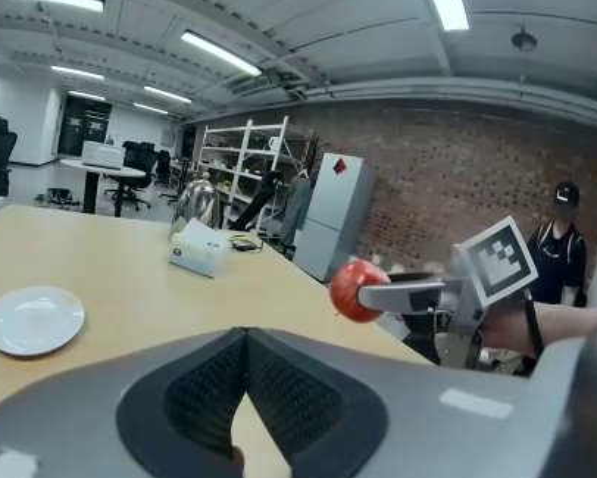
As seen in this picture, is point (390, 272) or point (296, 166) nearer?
point (390, 272)

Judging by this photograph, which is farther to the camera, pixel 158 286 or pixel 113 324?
pixel 158 286

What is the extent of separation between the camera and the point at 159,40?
7.281 ft

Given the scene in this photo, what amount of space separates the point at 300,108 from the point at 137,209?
336.0 centimetres

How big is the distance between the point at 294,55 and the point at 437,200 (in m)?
2.520

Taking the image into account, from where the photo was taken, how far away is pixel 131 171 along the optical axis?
200.2 centimetres

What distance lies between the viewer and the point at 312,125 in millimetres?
3507

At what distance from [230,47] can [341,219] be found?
9.700 feet

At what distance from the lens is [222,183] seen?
13.852ft

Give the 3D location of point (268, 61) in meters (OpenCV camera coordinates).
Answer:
(-0.330, -2.753, 2.834)

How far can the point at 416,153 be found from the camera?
2535mm

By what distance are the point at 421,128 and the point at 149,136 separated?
209.71 inches

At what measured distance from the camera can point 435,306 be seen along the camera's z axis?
0.230 meters

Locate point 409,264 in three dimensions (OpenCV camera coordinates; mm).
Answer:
(1312, 299, 2612)

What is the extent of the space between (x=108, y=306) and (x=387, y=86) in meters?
3.163

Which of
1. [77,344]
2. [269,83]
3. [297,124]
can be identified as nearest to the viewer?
[77,344]

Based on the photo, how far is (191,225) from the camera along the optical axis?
0.540 m

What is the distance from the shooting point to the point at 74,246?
0.357 metres

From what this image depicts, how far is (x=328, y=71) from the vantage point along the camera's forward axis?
9.548ft

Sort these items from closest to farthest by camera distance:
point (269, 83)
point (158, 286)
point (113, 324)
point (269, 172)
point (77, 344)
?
point (77, 344), point (113, 324), point (158, 286), point (269, 172), point (269, 83)

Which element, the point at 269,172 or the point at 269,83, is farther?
the point at 269,83

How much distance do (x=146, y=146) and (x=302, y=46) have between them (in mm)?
2959

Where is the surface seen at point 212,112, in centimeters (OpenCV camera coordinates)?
(-198.4, -312.5, 463.0)
